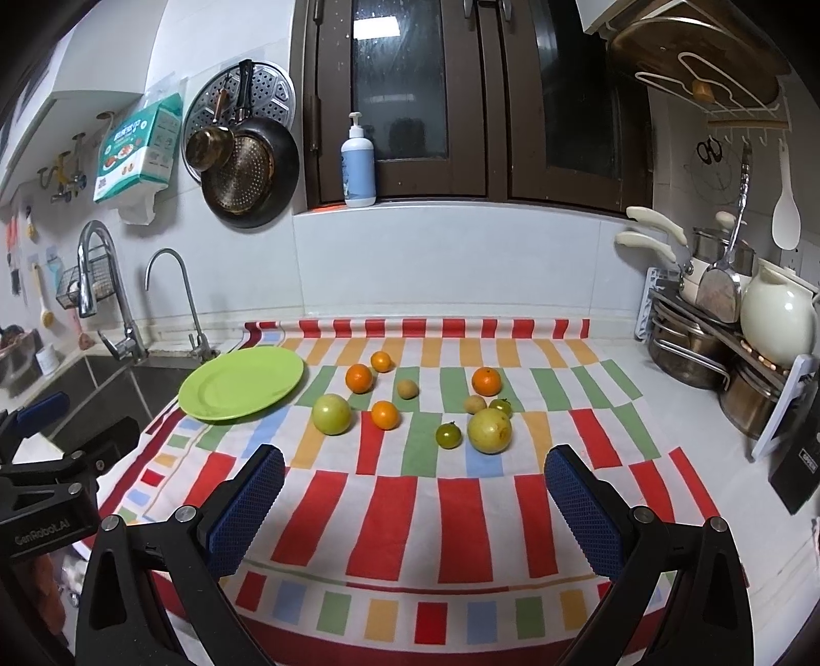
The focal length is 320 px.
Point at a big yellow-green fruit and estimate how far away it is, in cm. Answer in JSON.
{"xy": [332, 414], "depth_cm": 35.2}
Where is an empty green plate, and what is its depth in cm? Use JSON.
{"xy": [242, 382], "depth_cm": 45.9}
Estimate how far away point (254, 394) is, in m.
0.428
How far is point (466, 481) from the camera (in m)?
0.296
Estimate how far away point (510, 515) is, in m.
0.254
